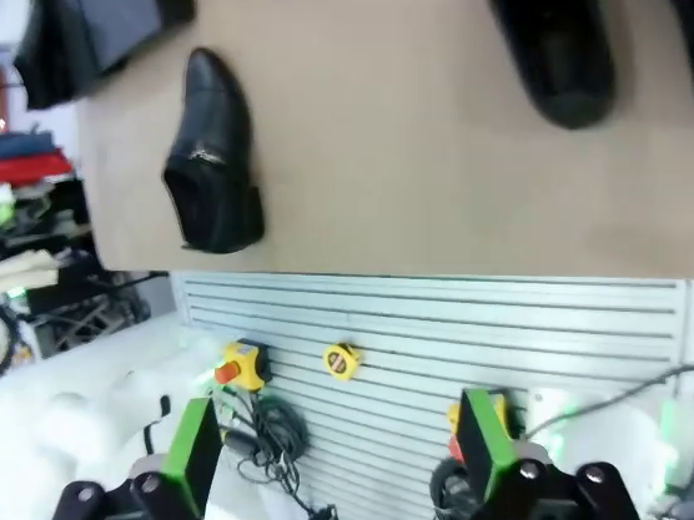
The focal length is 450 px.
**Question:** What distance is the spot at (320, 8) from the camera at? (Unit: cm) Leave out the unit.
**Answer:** 44.3

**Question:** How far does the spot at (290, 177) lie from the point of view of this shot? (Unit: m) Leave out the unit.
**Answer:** 0.531

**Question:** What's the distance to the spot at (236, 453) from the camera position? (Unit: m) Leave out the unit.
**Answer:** 0.999

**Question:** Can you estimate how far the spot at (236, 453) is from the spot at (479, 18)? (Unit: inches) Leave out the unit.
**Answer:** 39.9

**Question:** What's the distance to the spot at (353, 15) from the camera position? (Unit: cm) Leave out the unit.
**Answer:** 42.3

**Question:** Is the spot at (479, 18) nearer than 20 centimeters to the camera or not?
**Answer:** no

